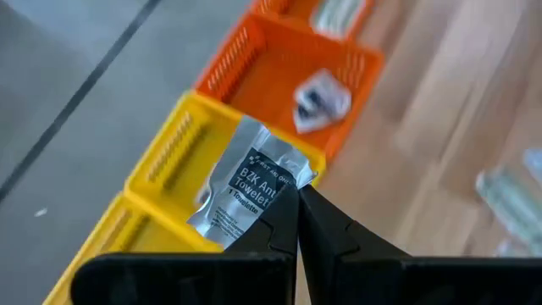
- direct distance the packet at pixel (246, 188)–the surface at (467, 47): 313 millimetres
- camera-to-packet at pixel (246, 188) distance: 114 millimetres
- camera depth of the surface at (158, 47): 1522 millimetres
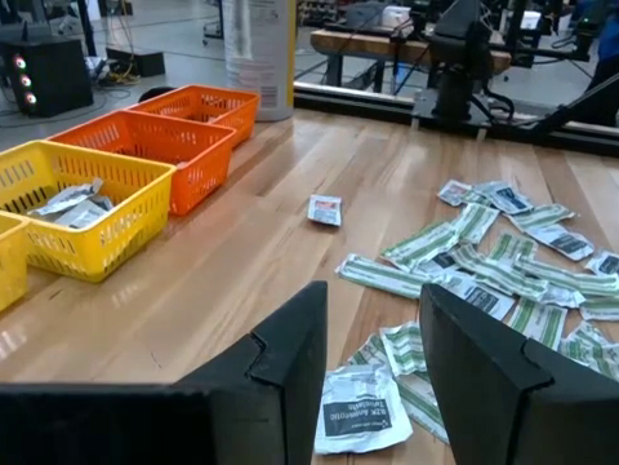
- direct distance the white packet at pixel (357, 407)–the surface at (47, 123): 3479 millimetres
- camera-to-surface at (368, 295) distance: 324 millimetres
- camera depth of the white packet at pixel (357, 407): 236 millimetres
